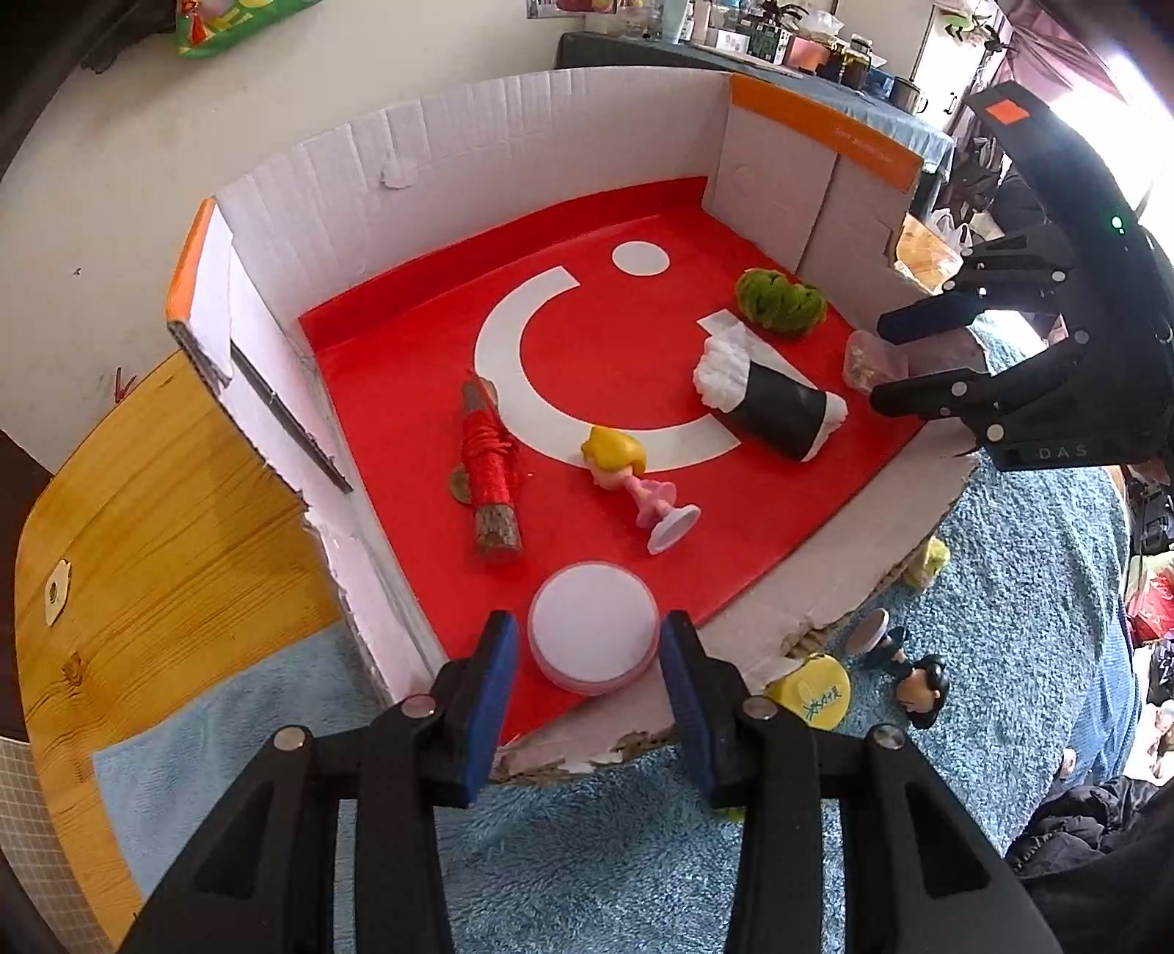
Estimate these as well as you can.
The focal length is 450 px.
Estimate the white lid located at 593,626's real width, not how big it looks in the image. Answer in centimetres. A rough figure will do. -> 4 cm
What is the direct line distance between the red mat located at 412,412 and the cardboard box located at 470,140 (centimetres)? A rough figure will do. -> 13 cm
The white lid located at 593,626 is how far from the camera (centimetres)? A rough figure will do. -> 12 cm
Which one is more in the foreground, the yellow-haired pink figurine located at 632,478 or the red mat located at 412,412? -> the yellow-haired pink figurine
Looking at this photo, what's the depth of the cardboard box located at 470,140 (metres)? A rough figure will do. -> 0.15 m
